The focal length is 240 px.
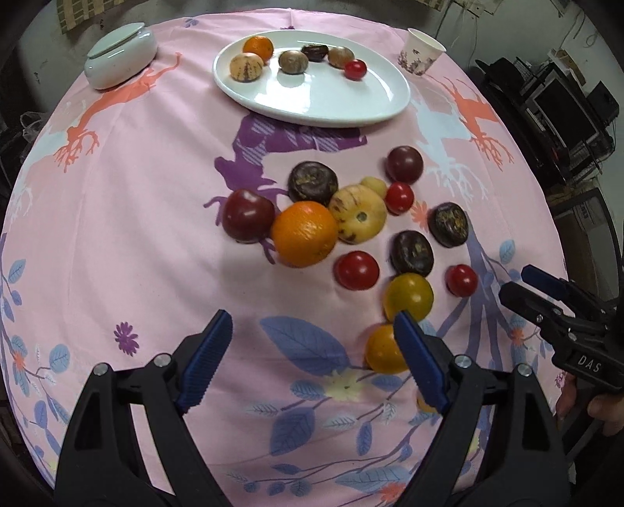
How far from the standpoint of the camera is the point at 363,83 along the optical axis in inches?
10.89

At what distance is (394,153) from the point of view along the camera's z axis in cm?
21.1

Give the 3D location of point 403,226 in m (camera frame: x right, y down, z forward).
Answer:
(0.087, -0.021, 0.215)

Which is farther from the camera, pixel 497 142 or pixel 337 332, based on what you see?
pixel 497 142

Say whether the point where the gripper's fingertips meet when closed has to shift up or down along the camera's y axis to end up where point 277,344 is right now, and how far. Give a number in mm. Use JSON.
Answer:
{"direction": "down", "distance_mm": 35}

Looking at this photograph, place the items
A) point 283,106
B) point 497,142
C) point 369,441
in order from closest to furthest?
1. point 369,441
2. point 283,106
3. point 497,142

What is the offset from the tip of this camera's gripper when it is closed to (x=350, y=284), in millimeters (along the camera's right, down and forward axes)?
(29, -8, 45)

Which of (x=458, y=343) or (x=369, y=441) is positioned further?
(x=458, y=343)

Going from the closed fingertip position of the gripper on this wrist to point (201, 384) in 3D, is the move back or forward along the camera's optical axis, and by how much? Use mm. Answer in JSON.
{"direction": "back", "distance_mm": 59}

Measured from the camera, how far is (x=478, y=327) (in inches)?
7.71

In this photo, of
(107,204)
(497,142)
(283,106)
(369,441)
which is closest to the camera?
(369,441)

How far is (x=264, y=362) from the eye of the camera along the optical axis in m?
0.158

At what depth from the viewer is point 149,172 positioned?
0.188 m

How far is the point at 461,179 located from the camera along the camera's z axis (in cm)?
25.1

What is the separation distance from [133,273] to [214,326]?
12.4 cm

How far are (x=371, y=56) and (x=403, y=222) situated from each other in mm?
288

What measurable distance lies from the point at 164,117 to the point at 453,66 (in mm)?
606

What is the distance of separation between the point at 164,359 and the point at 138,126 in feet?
0.895

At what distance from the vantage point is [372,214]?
17.7 cm

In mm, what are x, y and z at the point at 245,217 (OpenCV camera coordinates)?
(-46, -22, 161)

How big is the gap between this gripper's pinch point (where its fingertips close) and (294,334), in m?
0.050

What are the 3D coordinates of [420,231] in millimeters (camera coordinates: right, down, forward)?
(105, -17, 216)

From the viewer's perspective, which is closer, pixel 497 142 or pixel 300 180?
pixel 300 180

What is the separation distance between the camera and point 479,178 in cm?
25.9

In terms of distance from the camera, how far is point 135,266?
160mm

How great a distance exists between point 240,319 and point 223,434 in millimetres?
94

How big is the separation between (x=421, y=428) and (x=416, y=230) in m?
0.190
